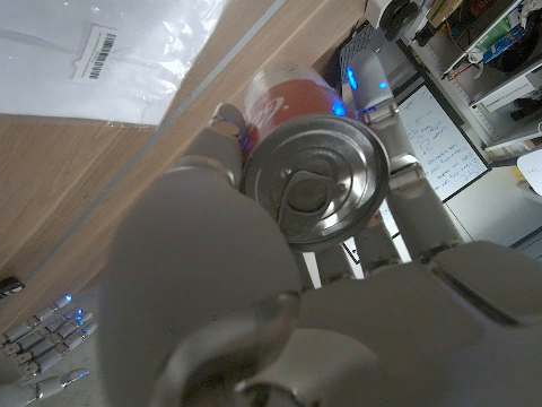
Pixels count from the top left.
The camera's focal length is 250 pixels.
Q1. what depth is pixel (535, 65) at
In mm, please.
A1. About 1419 millimetres

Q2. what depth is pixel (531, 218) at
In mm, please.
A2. About 2064 millimetres

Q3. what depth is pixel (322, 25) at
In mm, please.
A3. About 558 millimetres

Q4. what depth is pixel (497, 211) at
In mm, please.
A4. About 2118 millimetres

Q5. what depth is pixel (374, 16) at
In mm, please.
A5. About 607 millimetres

